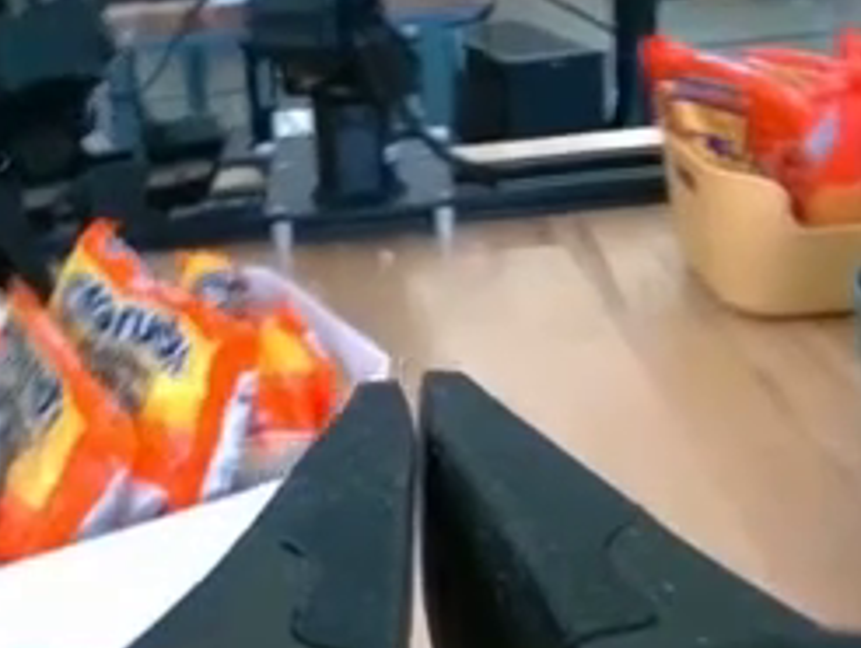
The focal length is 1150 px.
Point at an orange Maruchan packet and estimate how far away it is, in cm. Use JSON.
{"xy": [64, 429], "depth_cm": 34.9}
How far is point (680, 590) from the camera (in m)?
0.07
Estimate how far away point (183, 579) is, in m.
0.35
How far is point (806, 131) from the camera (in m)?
0.52
